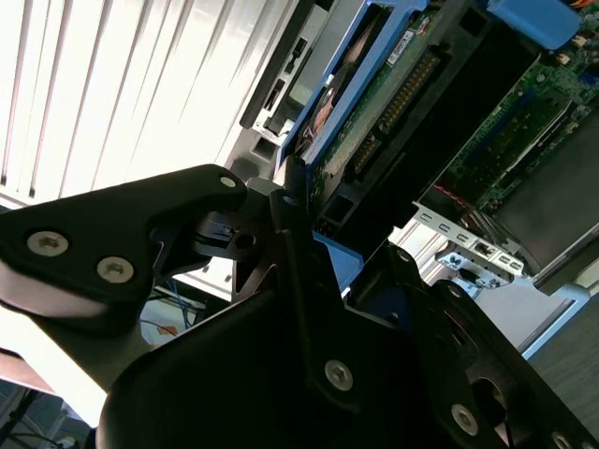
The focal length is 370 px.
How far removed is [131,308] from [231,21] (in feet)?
1.399

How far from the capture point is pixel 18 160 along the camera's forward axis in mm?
518

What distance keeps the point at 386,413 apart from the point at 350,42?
0.600 ft

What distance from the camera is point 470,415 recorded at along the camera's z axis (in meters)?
0.073

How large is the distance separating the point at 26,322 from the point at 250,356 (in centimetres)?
4.0

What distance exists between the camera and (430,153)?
4.65 inches

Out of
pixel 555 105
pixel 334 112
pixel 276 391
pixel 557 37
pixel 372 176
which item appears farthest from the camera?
pixel 555 105

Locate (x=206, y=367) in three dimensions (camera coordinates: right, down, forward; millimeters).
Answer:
(-16, 25, 65)

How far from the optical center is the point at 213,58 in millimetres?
436

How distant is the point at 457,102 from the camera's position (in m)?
0.110

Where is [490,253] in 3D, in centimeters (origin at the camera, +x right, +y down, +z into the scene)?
(18.7, 3.0, 35.8)

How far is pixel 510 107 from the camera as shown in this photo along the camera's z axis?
431 millimetres

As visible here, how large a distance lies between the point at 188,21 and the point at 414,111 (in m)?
0.394

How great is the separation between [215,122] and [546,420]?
1.507ft

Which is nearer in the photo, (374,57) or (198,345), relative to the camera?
(198,345)

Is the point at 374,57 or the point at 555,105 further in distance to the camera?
the point at 555,105

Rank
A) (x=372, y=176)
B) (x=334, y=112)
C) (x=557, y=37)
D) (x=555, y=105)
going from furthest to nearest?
(x=555, y=105) → (x=334, y=112) → (x=372, y=176) → (x=557, y=37)

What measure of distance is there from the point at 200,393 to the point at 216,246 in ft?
0.173

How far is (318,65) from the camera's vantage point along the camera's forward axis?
0.950ft

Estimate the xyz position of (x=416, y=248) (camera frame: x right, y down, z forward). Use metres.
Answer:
(0.179, 0.040, 0.566)

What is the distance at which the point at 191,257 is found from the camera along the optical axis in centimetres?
10.5

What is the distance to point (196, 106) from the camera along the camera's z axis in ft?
1.533

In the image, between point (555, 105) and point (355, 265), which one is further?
point (555, 105)
